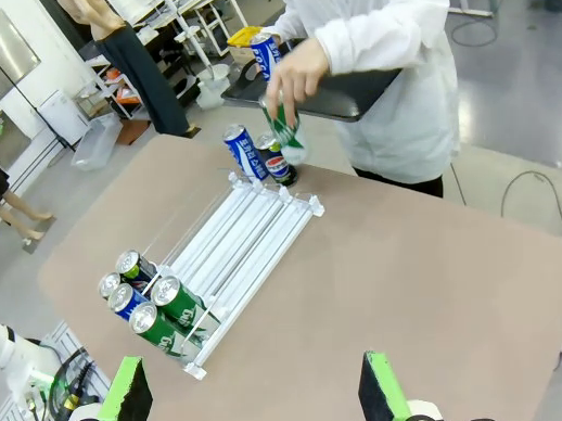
What's the depth of pixel (x=58, y=38) in this frame (metres)? Leave out the unit.
Answer: 3.64
In the actual world, pixel (x=213, y=367) is how far from pixel (x=268, y=367) (metres)? Leave out the unit.
Answer: 0.10
please estimate depth for pixel (x=213, y=367)
Give it in metres. Leave out the unit.
Answer: 0.61
Range to pixel (x=104, y=150) (metres)? Leave out the unit.
Answer: 3.24
Pixel (x=119, y=164) or pixel (x=521, y=34), farther from camera?
Answer: pixel (x=119, y=164)
Depth estimate for pixel (x=268, y=367), please. Give it in metres. Leave out the unit.
Answer: 0.58
